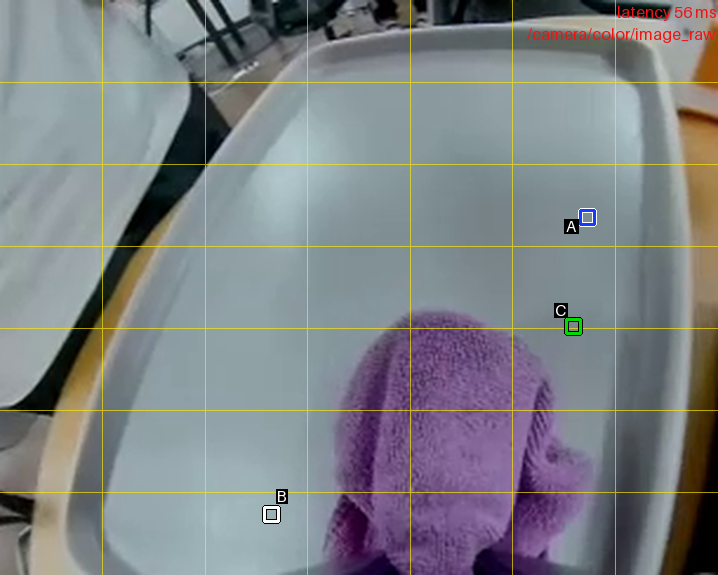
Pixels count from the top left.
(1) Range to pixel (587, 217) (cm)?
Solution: 16.6
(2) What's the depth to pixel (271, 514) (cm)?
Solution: 13.9
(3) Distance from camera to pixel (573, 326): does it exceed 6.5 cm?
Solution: Yep
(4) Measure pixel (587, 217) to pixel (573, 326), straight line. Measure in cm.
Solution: 6.9
